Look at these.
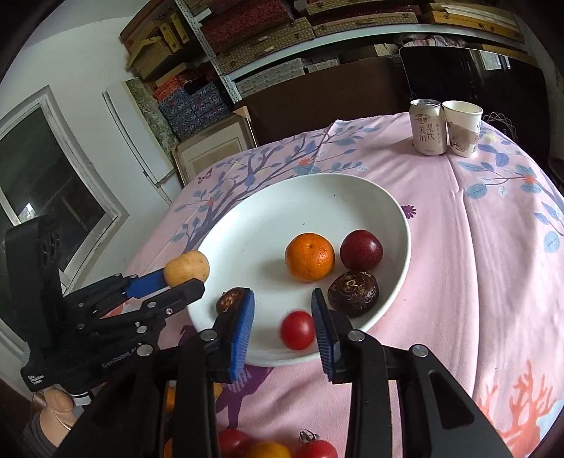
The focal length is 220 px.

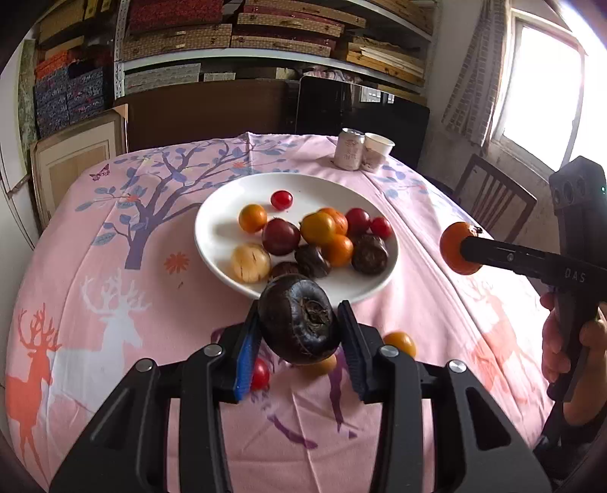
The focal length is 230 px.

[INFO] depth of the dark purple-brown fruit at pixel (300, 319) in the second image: 9.5 cm
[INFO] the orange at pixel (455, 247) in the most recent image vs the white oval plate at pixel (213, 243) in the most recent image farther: the white oval plate
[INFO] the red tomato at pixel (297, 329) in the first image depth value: 15.1 cm
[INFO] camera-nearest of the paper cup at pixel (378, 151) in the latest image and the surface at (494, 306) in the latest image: the surface at (494, 306) in the latest image
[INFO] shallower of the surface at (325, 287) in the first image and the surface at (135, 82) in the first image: the surface at (325, 287) in the first image
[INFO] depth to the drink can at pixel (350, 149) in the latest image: 47.4 cm
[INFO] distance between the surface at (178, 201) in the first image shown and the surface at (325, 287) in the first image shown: 50.8 cm
